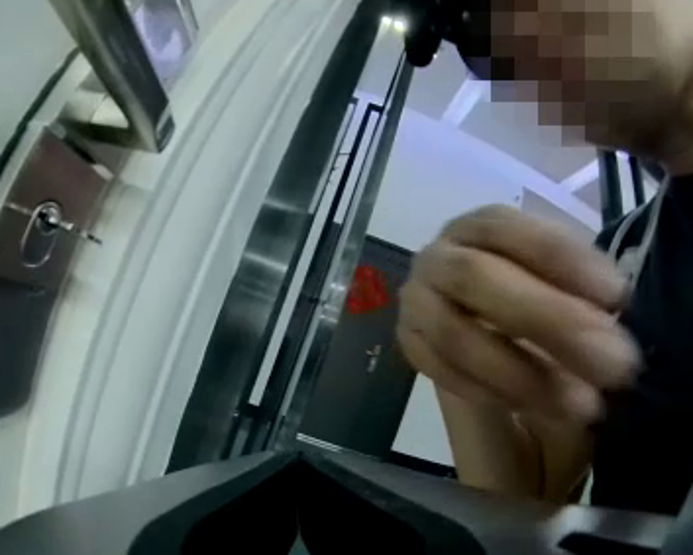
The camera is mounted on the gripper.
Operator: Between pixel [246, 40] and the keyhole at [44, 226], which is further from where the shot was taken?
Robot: Pixel [246, 40]
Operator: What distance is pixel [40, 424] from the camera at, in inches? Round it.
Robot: Around 5 inches
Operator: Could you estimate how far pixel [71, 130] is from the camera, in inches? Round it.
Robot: Around 4 inches
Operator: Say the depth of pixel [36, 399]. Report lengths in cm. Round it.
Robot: Around 12 centimetres
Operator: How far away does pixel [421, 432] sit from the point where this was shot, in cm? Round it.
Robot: Around 314 centimetres
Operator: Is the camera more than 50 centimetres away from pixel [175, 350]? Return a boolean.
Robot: False
